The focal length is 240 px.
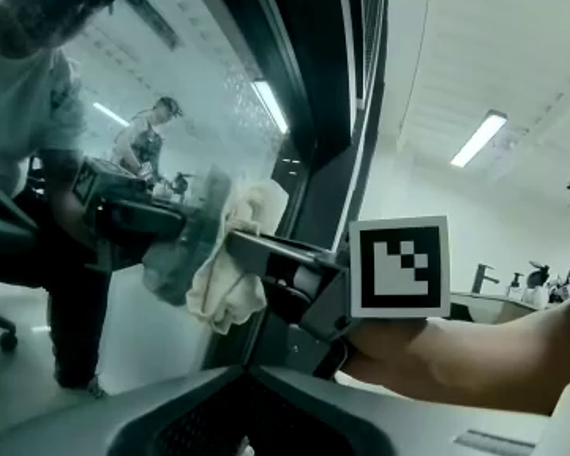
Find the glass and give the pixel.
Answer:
(54, 43)

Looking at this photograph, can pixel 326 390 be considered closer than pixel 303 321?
Yes

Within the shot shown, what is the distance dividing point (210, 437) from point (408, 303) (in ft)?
0.419

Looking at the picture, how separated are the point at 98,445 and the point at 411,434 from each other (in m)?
0.080

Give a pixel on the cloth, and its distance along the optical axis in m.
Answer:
(223, 272), 0.232 m

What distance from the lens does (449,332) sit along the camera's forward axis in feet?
0.527

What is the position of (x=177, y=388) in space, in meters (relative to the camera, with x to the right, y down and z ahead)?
(-0.040, 0.062, 0.073)

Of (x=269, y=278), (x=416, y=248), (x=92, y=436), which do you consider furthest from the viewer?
(x=269, y=278)

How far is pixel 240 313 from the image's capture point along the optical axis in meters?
0.237

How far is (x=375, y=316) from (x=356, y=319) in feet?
0.044

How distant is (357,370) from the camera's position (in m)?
0.179

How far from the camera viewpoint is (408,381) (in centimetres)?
16.3

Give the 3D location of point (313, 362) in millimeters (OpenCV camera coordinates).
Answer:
(26, 109, 178)

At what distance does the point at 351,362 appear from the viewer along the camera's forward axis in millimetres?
182

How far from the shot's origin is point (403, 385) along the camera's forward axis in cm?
16.5

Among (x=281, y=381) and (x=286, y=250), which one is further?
(x=286, y=250)

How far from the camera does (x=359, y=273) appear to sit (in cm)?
14.8

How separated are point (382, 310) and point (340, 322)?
0.032 meters

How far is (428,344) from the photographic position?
15.7cm
